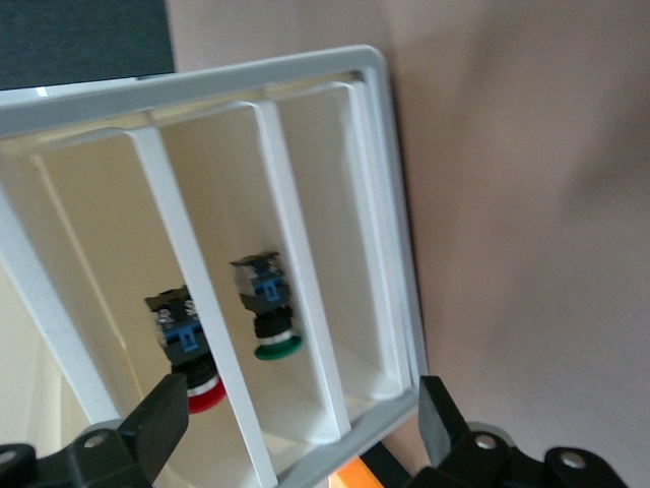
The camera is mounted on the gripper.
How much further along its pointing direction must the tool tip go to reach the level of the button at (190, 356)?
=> 8.3 centimetres
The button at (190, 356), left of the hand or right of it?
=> left
